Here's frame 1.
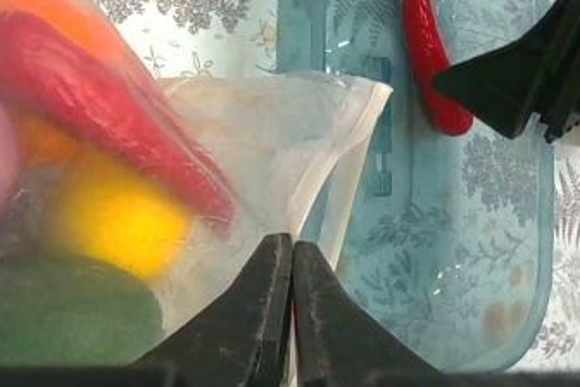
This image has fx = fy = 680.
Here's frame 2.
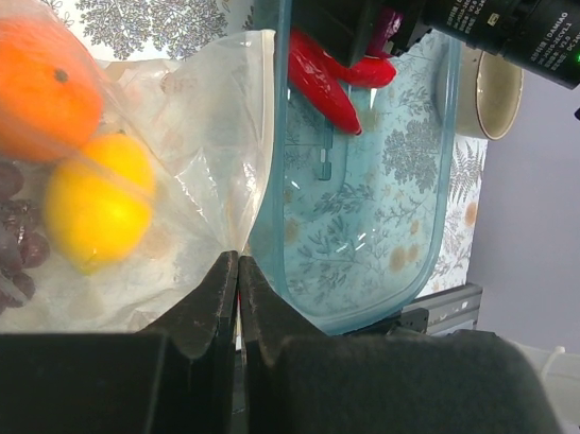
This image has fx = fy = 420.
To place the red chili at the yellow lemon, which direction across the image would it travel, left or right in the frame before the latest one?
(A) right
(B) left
(A) right
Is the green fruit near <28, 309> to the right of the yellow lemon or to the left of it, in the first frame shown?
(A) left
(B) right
(A) left
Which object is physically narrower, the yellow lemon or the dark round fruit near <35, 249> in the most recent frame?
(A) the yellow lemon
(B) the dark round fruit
(B) the dark round fruit
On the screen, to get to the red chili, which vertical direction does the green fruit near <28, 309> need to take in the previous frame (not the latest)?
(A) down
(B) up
(B) up
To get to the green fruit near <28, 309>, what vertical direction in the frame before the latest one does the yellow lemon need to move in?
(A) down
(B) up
(A) down
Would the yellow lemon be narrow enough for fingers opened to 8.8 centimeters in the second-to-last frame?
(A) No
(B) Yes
(B) Yes
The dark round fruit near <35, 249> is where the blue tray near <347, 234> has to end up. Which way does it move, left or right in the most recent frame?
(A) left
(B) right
(A) left
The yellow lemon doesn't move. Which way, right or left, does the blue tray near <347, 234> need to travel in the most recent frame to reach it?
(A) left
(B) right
(A) left
